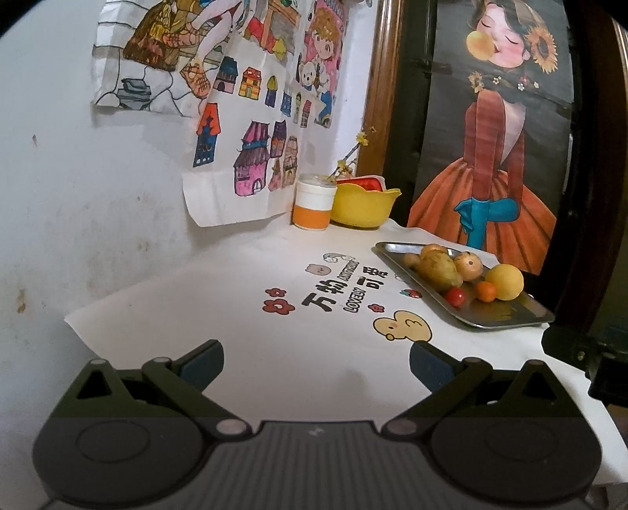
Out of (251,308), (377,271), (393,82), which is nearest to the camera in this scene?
(251,308)

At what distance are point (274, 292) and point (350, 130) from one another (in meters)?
0.65

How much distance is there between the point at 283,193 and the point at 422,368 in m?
0.47

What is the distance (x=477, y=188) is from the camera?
907 mm

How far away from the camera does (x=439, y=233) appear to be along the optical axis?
100.5cm

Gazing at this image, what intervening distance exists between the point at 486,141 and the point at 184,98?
1001 mm

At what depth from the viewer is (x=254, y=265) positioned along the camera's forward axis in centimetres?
37.4

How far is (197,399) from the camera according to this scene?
69 mm

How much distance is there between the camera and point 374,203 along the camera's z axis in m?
0.63

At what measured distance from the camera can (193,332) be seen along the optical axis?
21.8 cm

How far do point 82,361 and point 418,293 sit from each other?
37.9 cm

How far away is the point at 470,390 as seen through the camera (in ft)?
0.23

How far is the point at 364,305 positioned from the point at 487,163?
89.8 centimetres

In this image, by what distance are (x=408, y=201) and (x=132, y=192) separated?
0.94 metres

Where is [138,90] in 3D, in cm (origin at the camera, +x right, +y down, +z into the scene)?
(-16.5, -16.9, 19.2)

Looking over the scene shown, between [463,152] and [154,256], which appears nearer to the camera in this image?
[154,256]

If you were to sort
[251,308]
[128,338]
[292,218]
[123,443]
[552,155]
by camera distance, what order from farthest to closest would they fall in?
[552,155] → [292,218] → [251,308] → [128,338] → [123,443]

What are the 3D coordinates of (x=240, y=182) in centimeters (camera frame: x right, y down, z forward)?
(-11.0, -13.0, 39.6)

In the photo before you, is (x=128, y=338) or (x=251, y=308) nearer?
(x=128, y=338)

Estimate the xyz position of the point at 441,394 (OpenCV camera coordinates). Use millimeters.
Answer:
(35, 34, 70)

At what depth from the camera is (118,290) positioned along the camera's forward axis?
24.1 centimetres

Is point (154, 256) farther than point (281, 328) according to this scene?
Yes

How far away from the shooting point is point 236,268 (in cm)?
35.1
